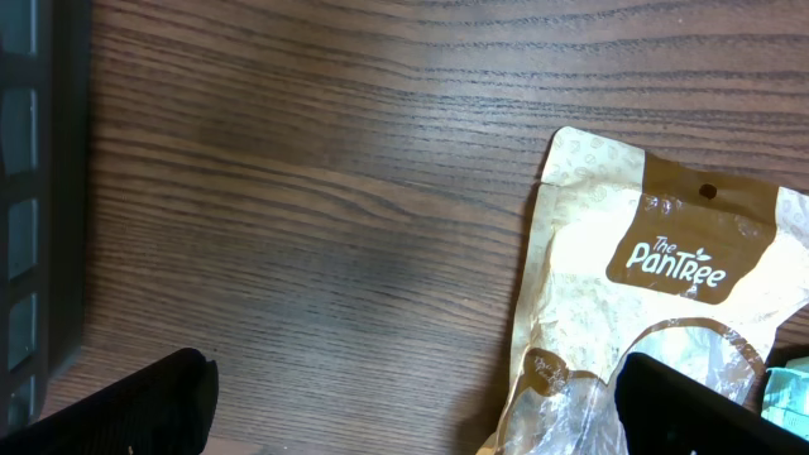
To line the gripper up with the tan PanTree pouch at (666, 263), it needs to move thirteen centimetres right.
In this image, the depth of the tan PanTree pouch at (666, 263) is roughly nineteen centimetres.
